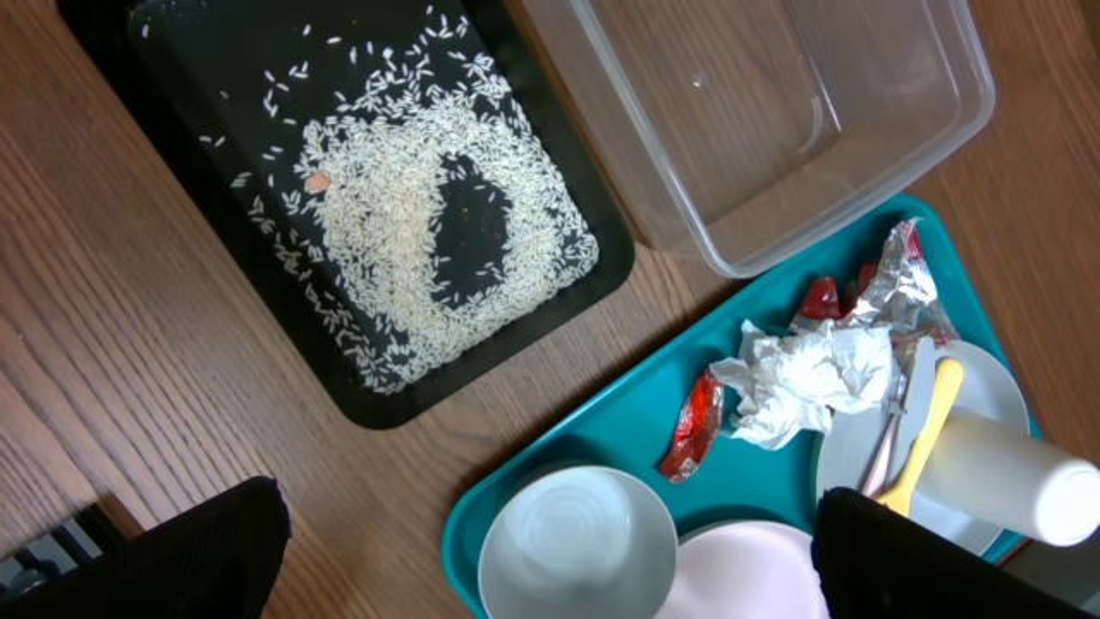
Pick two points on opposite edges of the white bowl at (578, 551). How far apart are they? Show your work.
Actual size ~ 11.8 cm
Opposite edges: (485, 542), (676, 542)
Apparent size = 676 - 485 = 191 px
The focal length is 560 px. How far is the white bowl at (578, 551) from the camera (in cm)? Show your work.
Depth = focal length * actual size / apparent size = 560 * 11.8 / 191 = 34.6 cm
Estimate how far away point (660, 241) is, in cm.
35.6
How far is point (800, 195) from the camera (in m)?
0.382
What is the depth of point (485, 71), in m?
0.328
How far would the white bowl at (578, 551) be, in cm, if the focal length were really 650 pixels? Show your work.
Depth = focal length * actual size / apparent size = 650 * 11.8 / 191 = 40.2 cm
